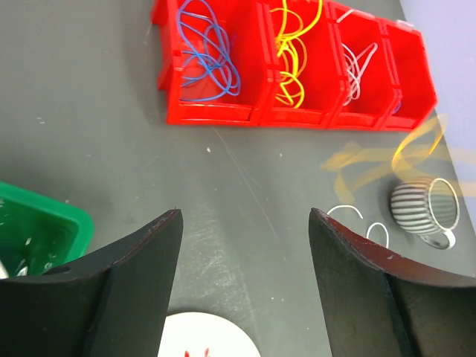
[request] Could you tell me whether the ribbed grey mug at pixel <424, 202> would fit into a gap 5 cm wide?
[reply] no
